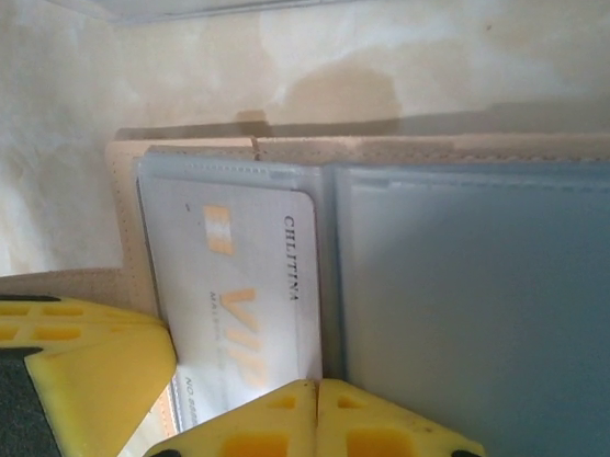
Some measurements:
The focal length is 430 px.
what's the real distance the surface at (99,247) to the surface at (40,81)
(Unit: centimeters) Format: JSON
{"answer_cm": 5.9}
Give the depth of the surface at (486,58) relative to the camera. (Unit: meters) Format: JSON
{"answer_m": 0.065}
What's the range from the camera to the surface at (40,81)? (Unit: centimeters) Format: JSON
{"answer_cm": 14.8}
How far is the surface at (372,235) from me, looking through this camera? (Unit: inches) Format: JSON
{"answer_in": 2.9}
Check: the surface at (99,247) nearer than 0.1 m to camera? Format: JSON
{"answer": false}
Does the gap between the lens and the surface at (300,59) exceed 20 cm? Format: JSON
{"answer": false}
